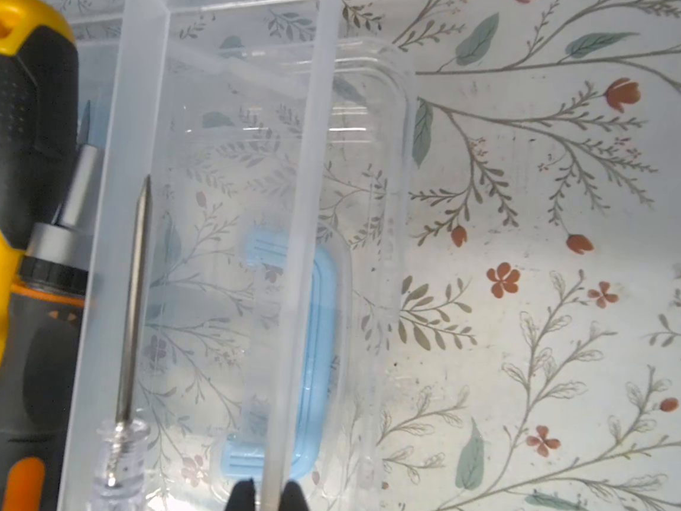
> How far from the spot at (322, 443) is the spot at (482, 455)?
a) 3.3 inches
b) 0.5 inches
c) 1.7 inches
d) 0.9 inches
a)
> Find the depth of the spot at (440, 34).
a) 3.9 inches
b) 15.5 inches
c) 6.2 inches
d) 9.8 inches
d)
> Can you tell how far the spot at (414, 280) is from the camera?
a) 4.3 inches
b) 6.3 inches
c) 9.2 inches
c)
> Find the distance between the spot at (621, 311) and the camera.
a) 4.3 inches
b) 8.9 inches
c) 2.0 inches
b)
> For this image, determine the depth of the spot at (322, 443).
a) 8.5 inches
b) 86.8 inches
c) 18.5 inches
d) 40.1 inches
a)
